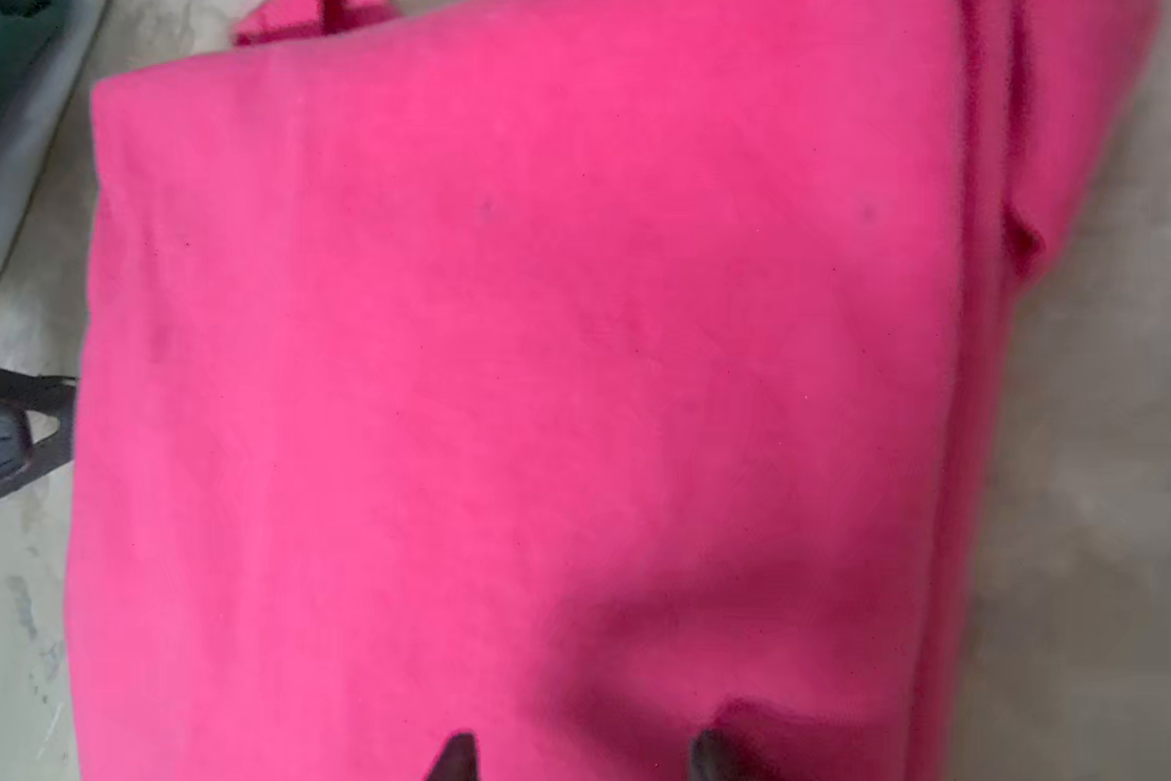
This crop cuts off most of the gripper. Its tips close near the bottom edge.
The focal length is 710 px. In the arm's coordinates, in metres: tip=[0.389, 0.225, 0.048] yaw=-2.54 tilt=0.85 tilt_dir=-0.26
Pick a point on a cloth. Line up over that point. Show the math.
Cloth: pixel (565, 271)
Going straight down, the gripper lands at: (614, 759)
Error right in the picture ≈ -0.003 m
Error up in the picture ≈ 0.066 m
Picture right, in the arm's axes = (cos(yaw), sin(yaw)) = (cos(-2.54), sin(-2.54)) = (-0.824, -0.566)
Picture up, in the arm's axes = (-sin(yaw), cos(yaw)) = (0.566, -0.824)
Move = error right × picture right + error up × picture up = -0.003 × (-0.824, -0.566) + 0.066 × (0.566, -0.824) = (0.040, -0.053) m
Target = tip + move = (0.389, 0.225) + (0.040, -0.053) = (0.429, 0.172) m
Length of the move = √(0.040² + (-0.053)²) = 0.066 m
Lined up already (within 0.02 m)? 0.066 ≥ 0.02, so no
